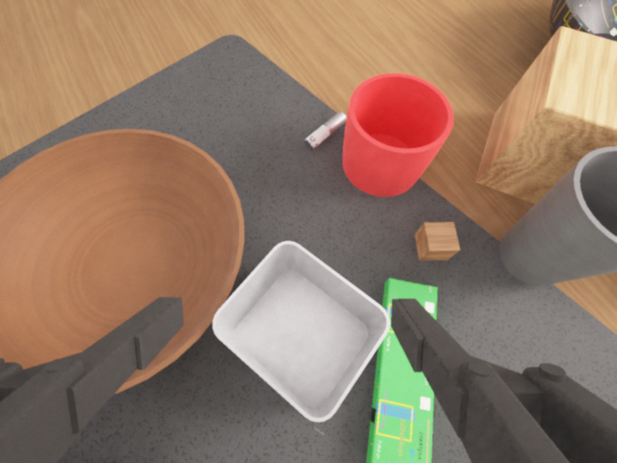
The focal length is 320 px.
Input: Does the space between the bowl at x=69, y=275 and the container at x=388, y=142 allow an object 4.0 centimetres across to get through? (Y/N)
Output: Y
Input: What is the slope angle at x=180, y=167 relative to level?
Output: 55°
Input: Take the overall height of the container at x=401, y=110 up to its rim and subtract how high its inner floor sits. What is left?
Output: 5.8 centimetres
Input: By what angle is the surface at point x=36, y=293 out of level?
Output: 41°
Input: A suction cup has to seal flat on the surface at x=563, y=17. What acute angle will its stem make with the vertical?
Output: 83°
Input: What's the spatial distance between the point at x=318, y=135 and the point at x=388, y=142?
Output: 6.2 centimetres
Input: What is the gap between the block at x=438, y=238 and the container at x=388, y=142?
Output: 3.4 centimetres
